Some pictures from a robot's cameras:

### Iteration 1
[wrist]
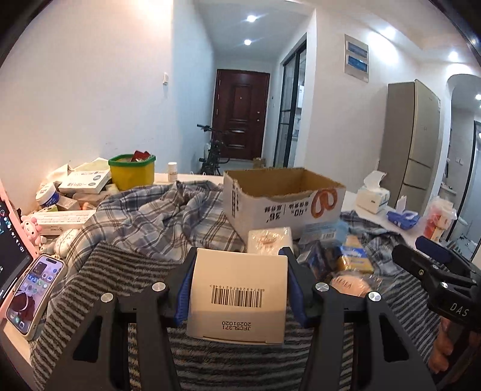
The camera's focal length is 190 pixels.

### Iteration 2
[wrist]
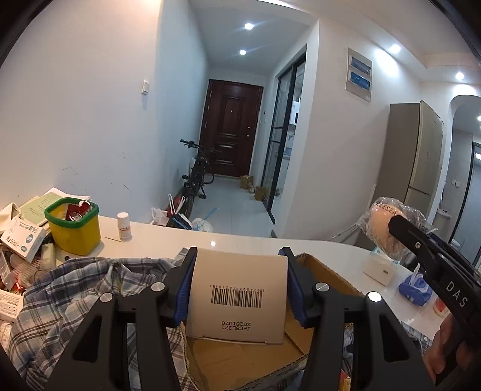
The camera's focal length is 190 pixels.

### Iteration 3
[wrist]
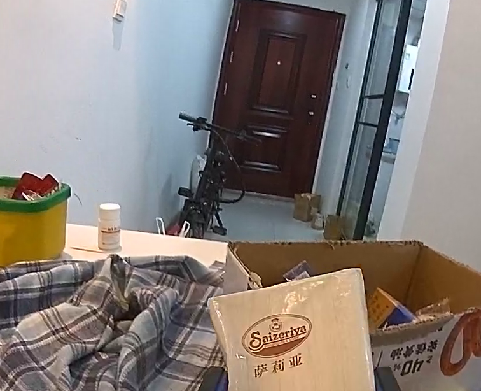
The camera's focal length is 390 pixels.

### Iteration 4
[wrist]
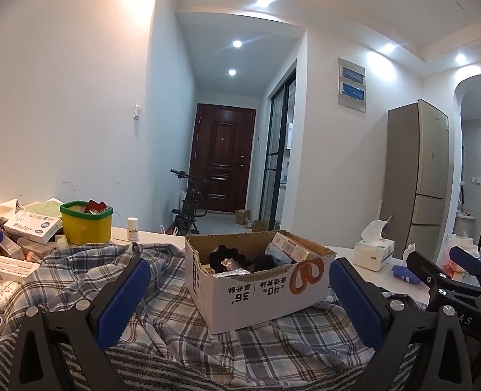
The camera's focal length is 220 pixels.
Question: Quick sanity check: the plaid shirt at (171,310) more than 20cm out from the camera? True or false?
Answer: true

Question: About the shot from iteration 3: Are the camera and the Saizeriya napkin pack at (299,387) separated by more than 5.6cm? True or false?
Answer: true

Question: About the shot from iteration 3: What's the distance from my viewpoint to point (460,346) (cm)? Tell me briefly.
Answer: I'd say 22.7cm.

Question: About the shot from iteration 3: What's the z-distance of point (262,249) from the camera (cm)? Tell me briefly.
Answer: Roughly 30.6cm from the viewpoint.

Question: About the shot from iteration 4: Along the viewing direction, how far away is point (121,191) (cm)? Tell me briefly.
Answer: Around 121.8cm.

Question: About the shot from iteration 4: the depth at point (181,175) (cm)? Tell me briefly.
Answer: Point (181,175) sits about 214.5cm away.

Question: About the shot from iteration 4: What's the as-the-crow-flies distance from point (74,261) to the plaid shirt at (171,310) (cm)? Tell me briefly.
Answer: Roughly 19.7cm in a straight line.

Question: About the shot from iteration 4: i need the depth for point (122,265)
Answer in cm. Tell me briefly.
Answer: Around 32.9cm.

